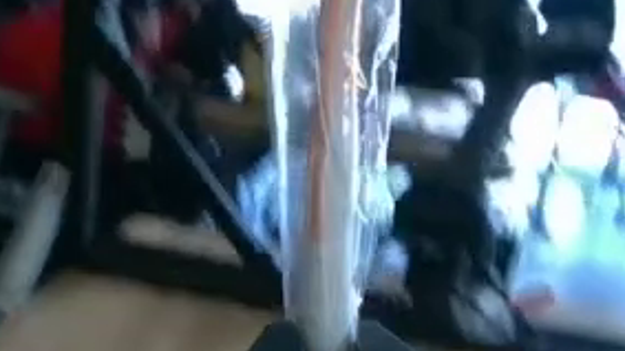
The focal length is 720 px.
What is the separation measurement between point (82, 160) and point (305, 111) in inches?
24.04

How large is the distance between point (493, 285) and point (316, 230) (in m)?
0.617

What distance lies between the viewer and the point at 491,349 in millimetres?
655

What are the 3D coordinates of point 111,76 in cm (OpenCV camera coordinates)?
(-18.4, -9.0, 65.4)

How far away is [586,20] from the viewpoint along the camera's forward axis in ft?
1.541

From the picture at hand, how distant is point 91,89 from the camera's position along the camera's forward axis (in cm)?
65.8

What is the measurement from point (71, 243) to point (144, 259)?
0.074 meters

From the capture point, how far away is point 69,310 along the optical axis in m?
0.618

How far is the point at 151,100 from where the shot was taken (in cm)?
65.9

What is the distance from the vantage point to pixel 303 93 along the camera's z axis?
102mm

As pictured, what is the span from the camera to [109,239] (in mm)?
754

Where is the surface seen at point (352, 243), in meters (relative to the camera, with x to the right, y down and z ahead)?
(0.005, 0.009, 0.098)

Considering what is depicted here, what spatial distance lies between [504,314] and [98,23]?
18.16 inches

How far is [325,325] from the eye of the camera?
0.312 ft

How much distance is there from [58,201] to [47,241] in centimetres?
4.0

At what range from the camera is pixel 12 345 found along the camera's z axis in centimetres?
54.5

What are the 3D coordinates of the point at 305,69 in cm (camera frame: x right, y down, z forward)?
(-0.1, -1.5, 10.3)
